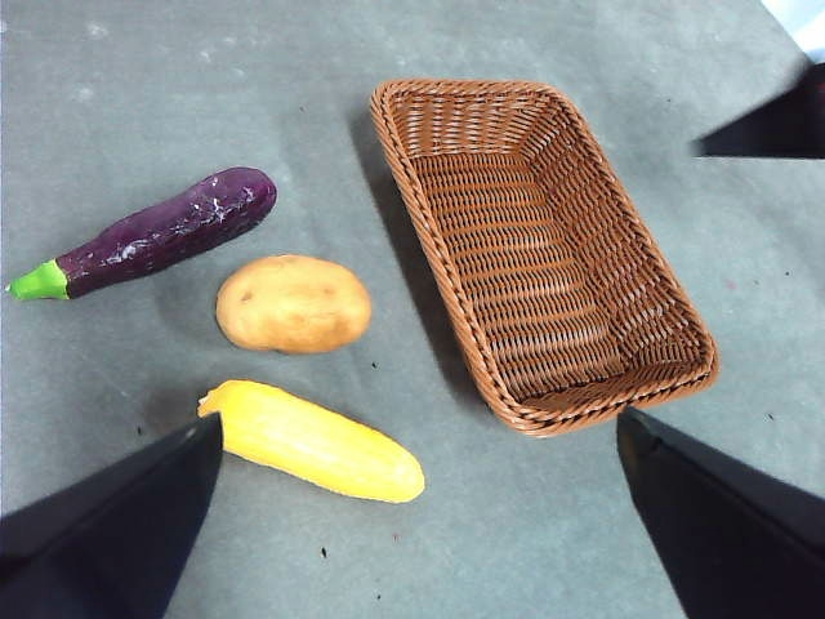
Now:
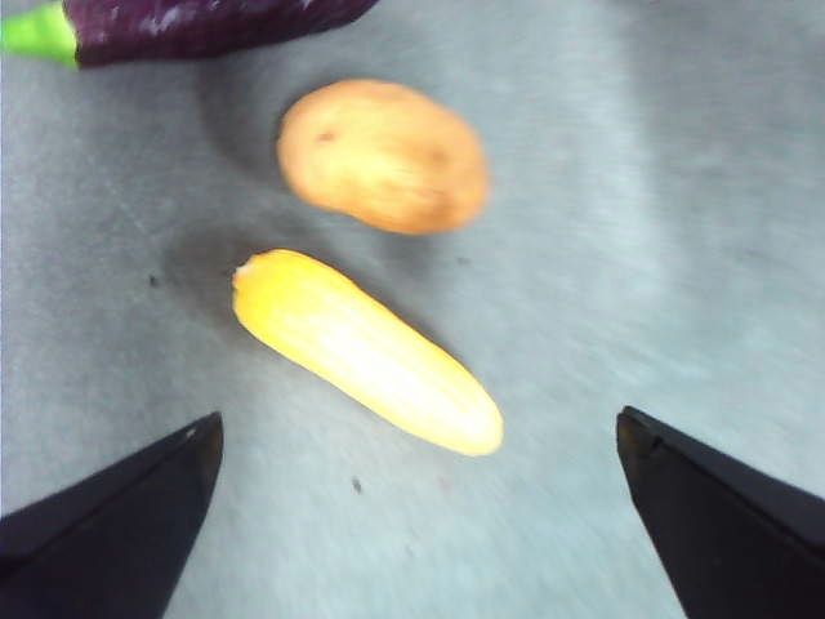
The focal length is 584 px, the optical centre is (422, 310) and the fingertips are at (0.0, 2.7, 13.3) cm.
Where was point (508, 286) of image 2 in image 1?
[413, 376]
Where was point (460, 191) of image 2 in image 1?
[350, 309]
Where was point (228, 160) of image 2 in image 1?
[183, 335]
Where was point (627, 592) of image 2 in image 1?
[573, 594]
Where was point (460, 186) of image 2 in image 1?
[349, 306]
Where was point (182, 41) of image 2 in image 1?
[138, 264]
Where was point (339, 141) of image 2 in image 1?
[256, 297]
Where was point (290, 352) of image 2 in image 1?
[246, 450]
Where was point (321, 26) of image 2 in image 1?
[236, 232]
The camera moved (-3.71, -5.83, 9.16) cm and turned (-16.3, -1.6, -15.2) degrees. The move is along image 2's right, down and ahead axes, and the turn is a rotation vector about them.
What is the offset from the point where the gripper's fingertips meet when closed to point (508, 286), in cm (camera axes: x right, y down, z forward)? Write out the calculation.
In image 1: (413, 376)
Lens distortion: small
Without the rotation = (413, 376) rotated by (16.3, 1.6, 15.2) degrees = (434, 208)
Disparity in y = 208 - 286 = -78 px
Pixels from centre = 208 - 310 = -102 px
Depth = (focal length × move down - pixels from centre × move ahead) / disparity = (584 × (-5.83) - (-102) × 9.16) / (-78) = (-3404.72 - (-934.32)) / (-78) = -2470.4 / (-78) = 31.7 cm
Right of the camera = (x - centre x) × depth / focal length = (508 - 422) × 31.7 / 584 = 4.7 cm
Down from the camera = (y - centre y) × depth / focal length = (286 - 310) × 31.7 / 584 = -1.3 cm
From the fingertips = (right, down, depth) - fingertips = (4.7, -1.3, 31.7) - (0.0, 2.7, 13.3) = (4.7, -4.0, 18.4) cm
Is that point where the fingertips would close? no
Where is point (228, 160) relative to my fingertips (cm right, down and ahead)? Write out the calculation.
In image 1: (183, 335)
Lens distortion: small
Without the rotation = (183, 335) rotated by (16.3, 1.6, 15.2) degrees = (216, 104)
Disparity in y = 104 - 160 = -56 px
Pixels from centre = 104 - 310 = -206 px
Depth = (focal length × move down - pixels from centre × move ahead) / disparity = (584 × (-5.83) - (-206) × 9.16) / (-56) = (-3404.72 - (-1886.96)) / (-56) = -1517.76 / (-56) = 27.1 cm
Right of the camera = (x - centre x) × depth / focal length = (228 - 422) × 27.1 / 584 = -9.0 cm
Down from the camera = (y - centre y) × depth / focal length = (160 - 310) × 27.1 / 584 = -7.0 cm
From the fingertips = (right, down, depth) - fingertips = (-9.0, -7.0, 27.1) - (0.0, 2.7, 13.3) = (-9.0, -9.7, 13.8) cm
Is that point where the fingertips would close? no
